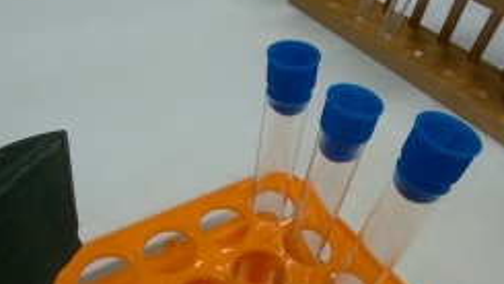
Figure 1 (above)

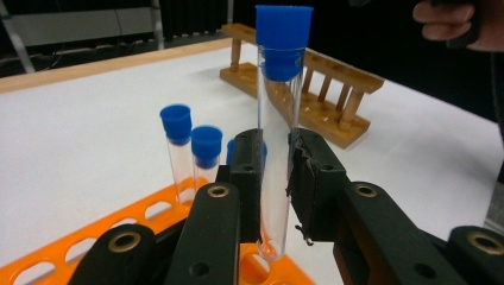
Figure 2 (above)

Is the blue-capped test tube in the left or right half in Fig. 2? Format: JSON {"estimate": "left"}
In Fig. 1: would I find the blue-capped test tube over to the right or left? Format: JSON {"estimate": "right"}
